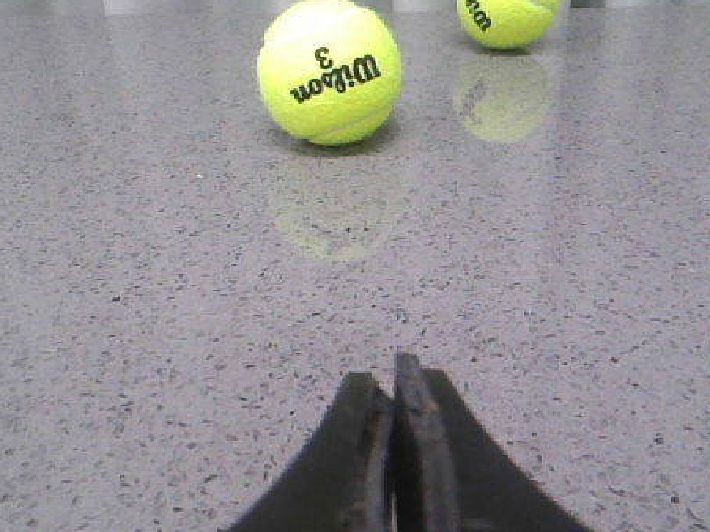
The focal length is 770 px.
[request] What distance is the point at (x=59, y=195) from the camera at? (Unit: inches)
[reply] 13.3
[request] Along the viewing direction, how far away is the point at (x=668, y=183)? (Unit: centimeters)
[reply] 32.6
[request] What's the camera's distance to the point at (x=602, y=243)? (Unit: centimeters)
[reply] 28.4
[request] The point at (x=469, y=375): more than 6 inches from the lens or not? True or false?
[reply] True.
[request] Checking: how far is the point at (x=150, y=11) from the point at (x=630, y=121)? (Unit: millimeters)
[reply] 409
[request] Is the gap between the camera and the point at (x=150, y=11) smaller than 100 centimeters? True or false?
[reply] True.
